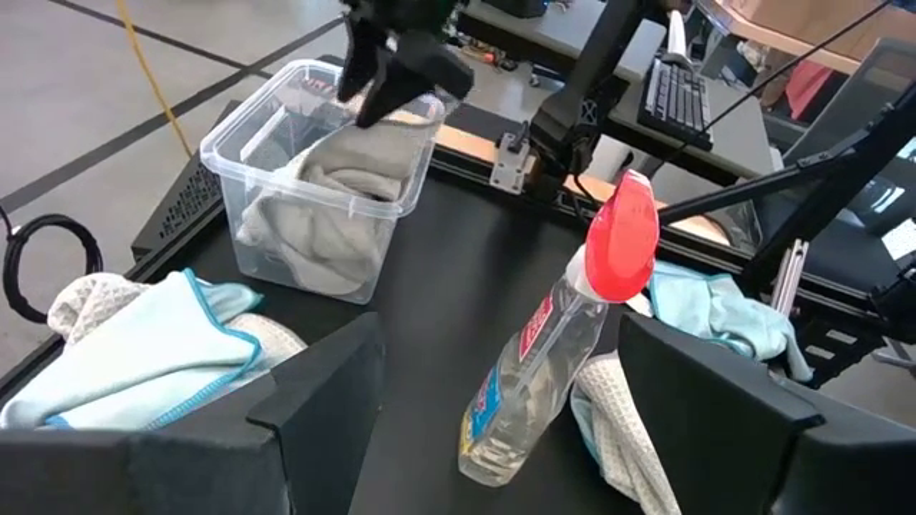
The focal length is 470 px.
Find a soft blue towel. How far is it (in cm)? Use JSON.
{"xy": [702, 305], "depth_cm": 60.0}
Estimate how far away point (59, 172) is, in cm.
178.0
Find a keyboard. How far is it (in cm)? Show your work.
Pixel: (676, 100)
Endpoints: (644, 91), (708, 114)
Size in the image = √((708 − 644)² + (114 − 91)²) = 68 px
True size ≈ 15.0 cm
Depth = focal length × true size ÷ size in the image = 470 × 15.0 ÷ 68 = 103.7 cm
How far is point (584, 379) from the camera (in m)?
0.45
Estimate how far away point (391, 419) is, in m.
0.42
